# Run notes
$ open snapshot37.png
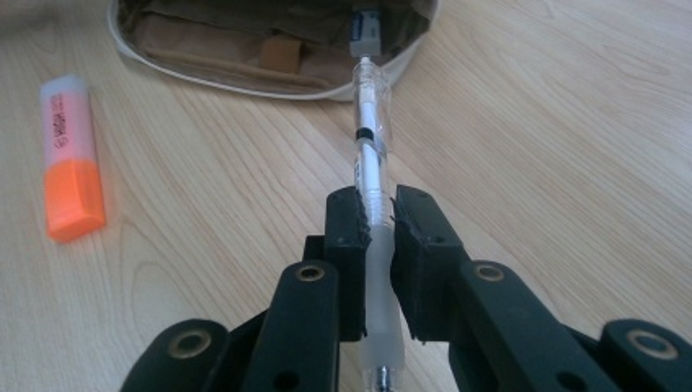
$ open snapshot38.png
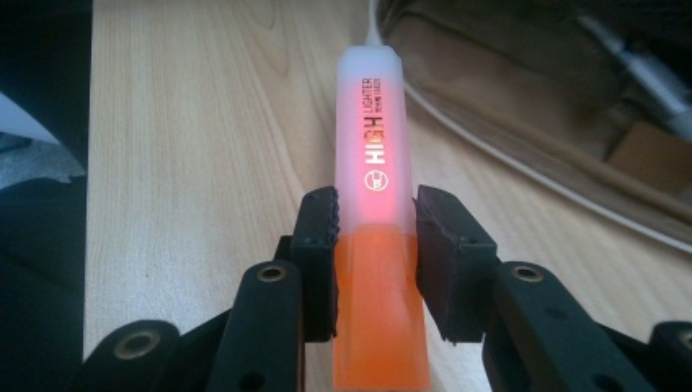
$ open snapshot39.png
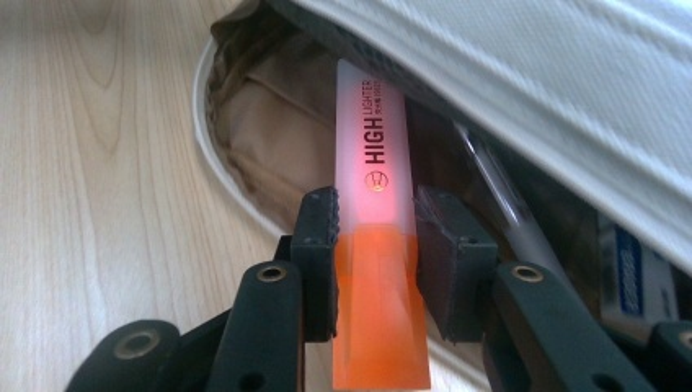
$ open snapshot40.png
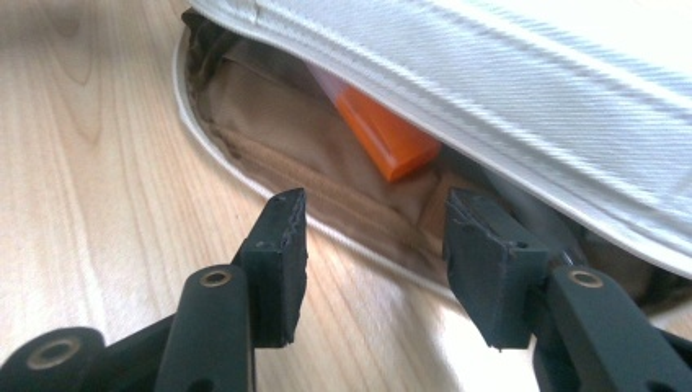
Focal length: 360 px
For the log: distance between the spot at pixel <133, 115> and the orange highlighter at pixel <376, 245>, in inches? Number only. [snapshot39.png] 5.7
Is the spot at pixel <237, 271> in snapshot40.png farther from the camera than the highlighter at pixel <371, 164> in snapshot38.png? No.
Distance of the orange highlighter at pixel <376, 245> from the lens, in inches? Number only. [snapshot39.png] 3.2
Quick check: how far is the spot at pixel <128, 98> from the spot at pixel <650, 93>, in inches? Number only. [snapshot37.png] 12.2
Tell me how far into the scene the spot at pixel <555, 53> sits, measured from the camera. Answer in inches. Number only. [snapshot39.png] 2.9
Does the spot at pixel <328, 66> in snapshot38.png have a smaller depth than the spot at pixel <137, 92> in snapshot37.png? Yes.
